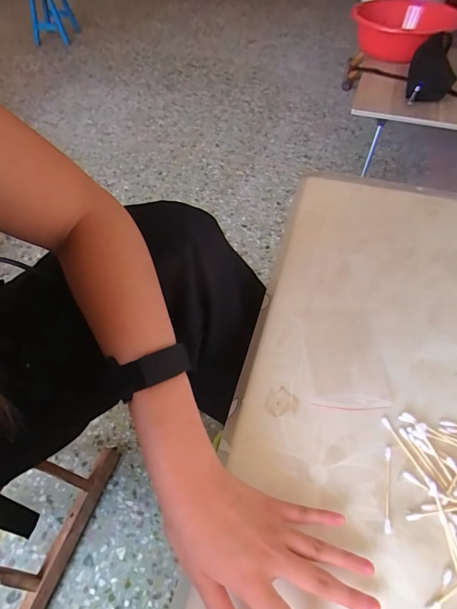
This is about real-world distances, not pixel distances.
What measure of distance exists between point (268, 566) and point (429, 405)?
0.22 m

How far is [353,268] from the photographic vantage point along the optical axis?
45.3cm

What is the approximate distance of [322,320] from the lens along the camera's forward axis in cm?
40.4

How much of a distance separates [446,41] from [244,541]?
140.2 cm

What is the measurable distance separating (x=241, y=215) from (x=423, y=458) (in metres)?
0.98

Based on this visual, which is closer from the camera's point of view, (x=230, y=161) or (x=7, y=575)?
(x=7, y=575)

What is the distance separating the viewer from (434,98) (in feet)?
3.61

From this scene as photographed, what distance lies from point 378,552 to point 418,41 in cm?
147.9

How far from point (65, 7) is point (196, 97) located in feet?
3.93

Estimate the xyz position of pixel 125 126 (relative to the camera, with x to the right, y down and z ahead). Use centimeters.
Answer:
(-44.5, -76.0, 154.6)

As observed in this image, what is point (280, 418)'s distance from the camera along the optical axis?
0.33 meters

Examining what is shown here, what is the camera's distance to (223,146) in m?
1.42

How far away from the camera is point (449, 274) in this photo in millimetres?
447

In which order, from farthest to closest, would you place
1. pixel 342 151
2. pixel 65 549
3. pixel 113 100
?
pixel 113 100 → pixel 342 151 → pixel 65 549

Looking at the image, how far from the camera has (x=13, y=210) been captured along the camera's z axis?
0.23m

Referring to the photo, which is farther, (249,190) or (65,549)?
(249,190)

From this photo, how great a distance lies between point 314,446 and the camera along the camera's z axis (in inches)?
12.47

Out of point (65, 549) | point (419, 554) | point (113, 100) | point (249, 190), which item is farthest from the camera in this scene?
point (113, 100)

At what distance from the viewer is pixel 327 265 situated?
0.45 m

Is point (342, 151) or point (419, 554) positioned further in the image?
point (342, 151)

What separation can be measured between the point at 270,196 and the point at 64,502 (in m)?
1.05

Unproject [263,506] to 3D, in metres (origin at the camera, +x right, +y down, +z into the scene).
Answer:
(0.026, 0.151, 0.254)

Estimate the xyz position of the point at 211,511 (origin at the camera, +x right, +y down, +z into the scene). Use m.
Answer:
(-0.012, 0.143, 0.232)
